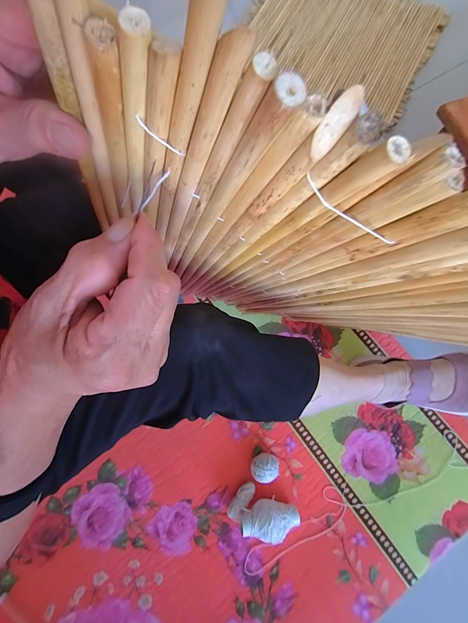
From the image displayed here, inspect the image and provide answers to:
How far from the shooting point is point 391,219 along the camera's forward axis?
5.65 inches

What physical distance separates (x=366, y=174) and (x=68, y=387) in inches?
6.60

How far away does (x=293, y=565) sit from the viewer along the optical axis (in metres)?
0.532

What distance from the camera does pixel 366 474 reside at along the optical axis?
1.857 feet

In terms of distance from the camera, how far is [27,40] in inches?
5.14

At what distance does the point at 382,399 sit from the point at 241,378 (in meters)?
0.341

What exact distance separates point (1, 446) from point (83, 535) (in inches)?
22.23

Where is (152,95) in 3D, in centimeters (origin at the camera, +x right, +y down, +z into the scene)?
(-3.1, -8.2, 11.2)

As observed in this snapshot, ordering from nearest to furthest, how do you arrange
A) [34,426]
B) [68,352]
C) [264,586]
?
[68,352]
[34,426]
[264,586]

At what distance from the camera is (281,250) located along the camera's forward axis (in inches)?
8.36

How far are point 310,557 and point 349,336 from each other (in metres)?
0.419

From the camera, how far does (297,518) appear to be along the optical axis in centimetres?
52.5

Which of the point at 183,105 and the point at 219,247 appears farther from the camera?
the point at 219,247

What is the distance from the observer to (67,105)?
13.3 centimetres

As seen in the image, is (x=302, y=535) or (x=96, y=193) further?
(x=302, y=535)

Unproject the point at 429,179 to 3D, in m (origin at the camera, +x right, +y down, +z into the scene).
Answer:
(0.072, -0.049, 0.109)

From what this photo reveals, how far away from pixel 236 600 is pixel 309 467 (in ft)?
0.852

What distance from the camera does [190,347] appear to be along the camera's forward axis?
24.7 centimetres

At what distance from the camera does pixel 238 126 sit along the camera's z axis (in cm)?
11.6

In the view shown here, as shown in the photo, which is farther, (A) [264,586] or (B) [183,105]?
(A) [264,586]

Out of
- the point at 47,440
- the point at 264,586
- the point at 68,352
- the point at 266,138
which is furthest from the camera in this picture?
the point at 264,586

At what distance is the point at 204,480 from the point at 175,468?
0.061 m

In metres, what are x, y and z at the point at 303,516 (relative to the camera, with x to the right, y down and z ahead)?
(0.127, 0.378, 0.544)
